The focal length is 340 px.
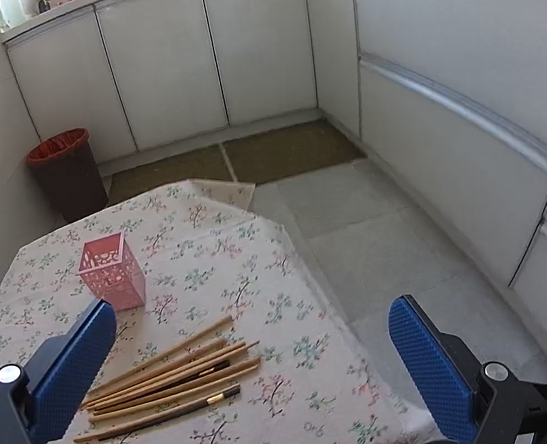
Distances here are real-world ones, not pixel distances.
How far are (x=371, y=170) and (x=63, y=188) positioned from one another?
1100mm

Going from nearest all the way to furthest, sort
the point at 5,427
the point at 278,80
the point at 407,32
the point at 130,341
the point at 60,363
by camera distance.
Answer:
1. the point at 5,427
2. the point at 60,363
3. the point at 130,341
4. the point at 407,32
5. the point at 278,80

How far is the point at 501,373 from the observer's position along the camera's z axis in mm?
68

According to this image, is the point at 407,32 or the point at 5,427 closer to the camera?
the point at 5,427

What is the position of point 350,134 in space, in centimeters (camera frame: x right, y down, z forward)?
(30.9, -34.2, 129.0)

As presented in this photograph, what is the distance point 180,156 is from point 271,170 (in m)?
0.436

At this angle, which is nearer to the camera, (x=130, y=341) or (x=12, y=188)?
(x=130, y=341)

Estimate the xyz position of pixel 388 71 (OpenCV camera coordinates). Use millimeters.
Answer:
(323, -411, 836)

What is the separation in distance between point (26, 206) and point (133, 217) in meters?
0.655

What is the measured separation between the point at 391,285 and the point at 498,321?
28.9cm

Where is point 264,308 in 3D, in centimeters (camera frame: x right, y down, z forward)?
(-1.2, 12.2, 47.2)

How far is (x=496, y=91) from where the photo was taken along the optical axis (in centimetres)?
50.2

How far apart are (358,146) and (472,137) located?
2.266ft

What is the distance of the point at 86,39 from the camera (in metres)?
0.985

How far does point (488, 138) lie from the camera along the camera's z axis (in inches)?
22.38

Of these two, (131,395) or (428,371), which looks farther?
(131,395)

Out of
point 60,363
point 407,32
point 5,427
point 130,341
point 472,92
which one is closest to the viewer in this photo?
point 5,427

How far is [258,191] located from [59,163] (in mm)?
698

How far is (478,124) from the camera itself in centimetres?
58.5

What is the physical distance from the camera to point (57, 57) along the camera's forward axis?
3.221 feet

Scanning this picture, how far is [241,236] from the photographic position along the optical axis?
1.952 ft

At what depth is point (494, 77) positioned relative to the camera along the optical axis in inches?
19.38

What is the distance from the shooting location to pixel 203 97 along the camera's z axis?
1281 mm
